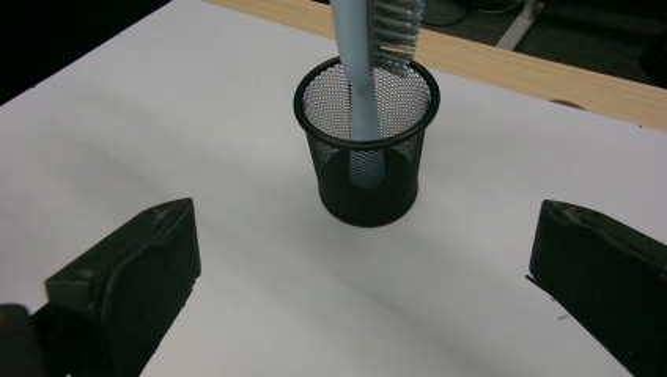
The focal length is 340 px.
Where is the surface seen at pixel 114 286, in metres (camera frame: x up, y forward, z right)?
(-0.016, 0.055, -0.035)

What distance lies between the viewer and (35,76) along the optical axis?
35.16 inches

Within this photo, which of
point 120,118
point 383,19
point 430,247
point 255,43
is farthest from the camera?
point 255,43

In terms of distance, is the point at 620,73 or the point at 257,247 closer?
the point at 257,247

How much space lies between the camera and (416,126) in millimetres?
191

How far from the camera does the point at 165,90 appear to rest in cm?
38.9

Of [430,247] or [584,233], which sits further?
[430,247]

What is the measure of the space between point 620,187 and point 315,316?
0.256 meters

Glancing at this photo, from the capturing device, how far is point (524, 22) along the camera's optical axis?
139.9 cm

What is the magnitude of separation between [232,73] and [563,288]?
39.5 cm

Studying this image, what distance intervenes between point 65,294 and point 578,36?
179.2 centimetres

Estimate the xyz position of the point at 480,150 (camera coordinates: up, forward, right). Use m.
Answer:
(0.033, 0.300, 0.130)

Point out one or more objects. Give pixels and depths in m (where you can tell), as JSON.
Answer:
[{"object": "brush handle", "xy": [357, 95]}, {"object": "cup", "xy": [365, 154], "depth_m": 0.194}]

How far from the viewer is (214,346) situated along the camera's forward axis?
0.228 m

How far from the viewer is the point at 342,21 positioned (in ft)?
0.516

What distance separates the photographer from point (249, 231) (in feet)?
0.905

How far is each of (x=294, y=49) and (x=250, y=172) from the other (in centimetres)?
18.6

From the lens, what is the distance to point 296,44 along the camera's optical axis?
417mm
